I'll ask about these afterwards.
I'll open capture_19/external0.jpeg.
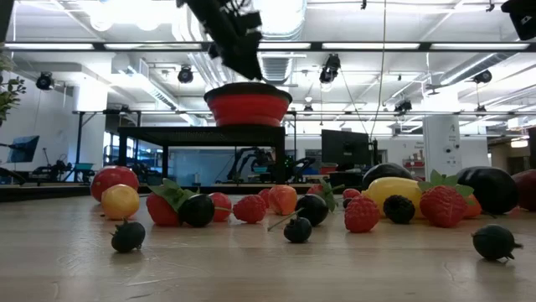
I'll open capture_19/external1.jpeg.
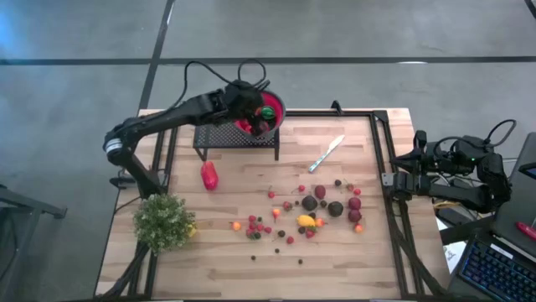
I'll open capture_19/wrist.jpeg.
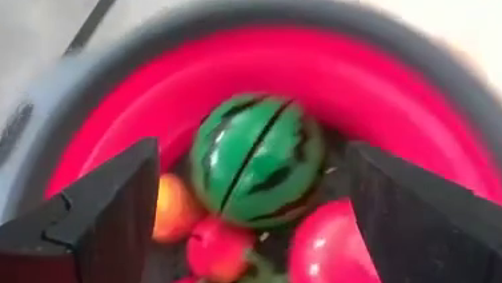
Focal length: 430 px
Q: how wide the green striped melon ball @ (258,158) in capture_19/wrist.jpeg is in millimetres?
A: 54 mm
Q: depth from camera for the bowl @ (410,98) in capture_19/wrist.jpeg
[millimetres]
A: 168 mm
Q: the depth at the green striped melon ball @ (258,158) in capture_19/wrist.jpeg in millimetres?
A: 176 mm
